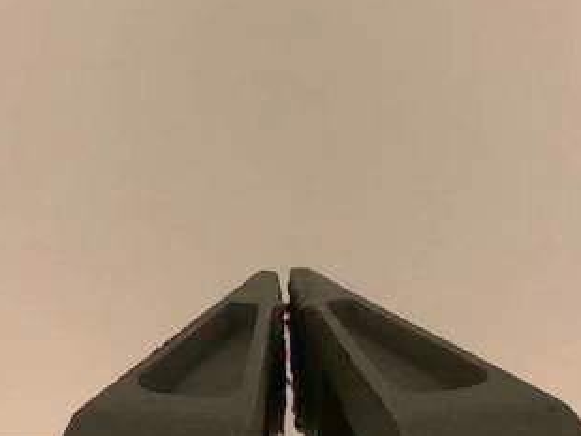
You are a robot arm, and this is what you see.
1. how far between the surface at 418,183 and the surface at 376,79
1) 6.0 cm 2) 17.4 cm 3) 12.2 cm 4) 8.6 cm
4)
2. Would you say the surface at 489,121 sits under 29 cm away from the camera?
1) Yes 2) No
2)
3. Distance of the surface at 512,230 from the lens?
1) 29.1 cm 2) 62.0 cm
2)
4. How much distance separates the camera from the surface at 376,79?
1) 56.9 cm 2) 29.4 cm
1)
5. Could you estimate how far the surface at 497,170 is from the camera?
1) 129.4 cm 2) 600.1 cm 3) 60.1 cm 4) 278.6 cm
3)
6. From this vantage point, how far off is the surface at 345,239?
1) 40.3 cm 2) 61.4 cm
2)
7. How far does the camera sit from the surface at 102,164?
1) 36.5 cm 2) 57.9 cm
2)
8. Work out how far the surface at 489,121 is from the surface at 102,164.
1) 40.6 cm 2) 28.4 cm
2)
